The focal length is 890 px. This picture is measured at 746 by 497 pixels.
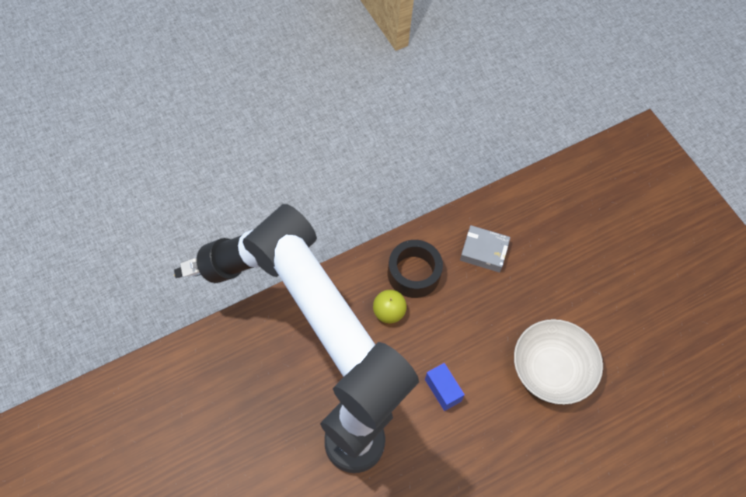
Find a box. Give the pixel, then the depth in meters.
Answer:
(485, 248), 1.793 meters

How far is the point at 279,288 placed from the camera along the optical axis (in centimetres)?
176.5

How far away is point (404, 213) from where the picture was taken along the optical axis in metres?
2.893

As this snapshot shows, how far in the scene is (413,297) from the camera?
1.766 meters

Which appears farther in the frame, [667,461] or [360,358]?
[667,461]

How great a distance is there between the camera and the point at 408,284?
5.669ft

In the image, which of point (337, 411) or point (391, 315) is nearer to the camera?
point (337, 411)

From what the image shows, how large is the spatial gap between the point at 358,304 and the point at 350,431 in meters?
0.371

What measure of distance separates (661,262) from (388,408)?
2.791 ft

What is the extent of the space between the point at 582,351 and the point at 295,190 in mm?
1424

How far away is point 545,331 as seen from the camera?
1722mm

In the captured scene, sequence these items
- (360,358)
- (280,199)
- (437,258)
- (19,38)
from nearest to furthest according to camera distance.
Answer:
(360,358)
(437,258)
(280,199)
(19,38)

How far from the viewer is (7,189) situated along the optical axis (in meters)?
2.871

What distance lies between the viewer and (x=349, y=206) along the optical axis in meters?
2.896

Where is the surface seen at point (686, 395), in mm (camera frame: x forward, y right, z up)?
(1701, 601, -282)

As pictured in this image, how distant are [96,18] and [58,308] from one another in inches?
44.71

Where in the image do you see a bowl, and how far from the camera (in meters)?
[558, 361], 1.717 meters

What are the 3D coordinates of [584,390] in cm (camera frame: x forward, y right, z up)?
(166.9, 39.8, -26.7)

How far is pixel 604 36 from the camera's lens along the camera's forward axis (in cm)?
326.5
